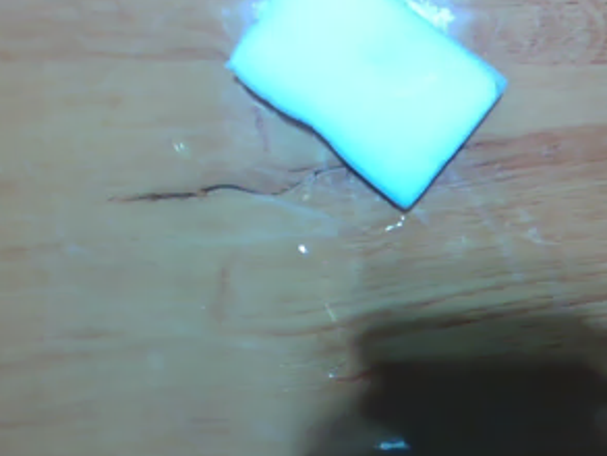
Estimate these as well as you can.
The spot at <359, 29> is 27 millimeters above the table.
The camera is 416 millimeters above the table.
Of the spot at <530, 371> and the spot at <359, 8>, the spot at <530, 371> is lower.
